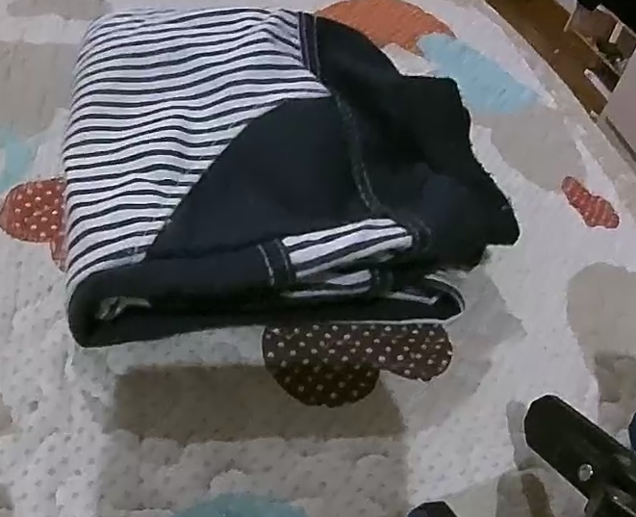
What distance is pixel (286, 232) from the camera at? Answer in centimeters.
18.2
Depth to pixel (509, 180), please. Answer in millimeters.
329
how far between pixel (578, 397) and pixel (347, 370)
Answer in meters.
0.109
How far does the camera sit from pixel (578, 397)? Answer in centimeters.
23.2
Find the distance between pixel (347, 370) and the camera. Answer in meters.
0.205
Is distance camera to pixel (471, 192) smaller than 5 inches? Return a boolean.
false
